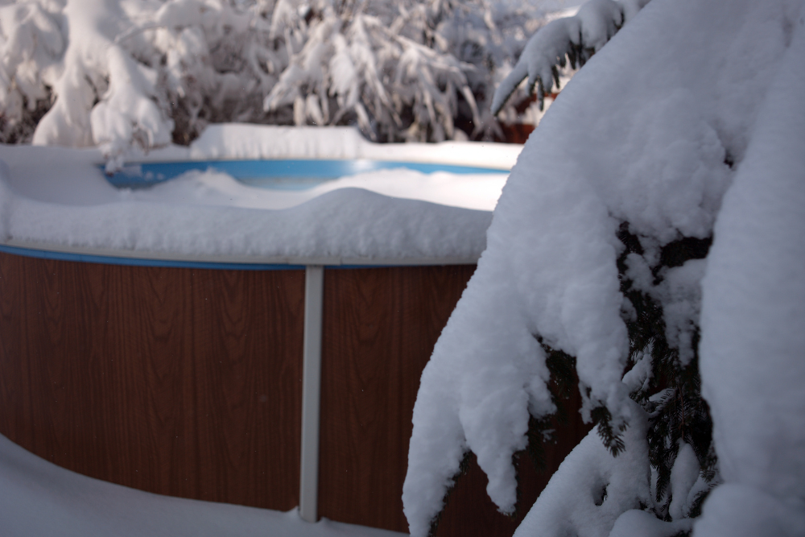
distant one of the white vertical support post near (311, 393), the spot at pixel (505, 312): the white vertical support post near (311, 393)
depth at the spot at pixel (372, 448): 2.6 meters
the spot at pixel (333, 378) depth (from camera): 2.6 meters
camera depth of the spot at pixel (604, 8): 2.0 meters
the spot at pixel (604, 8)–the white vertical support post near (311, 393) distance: 1.8 meters
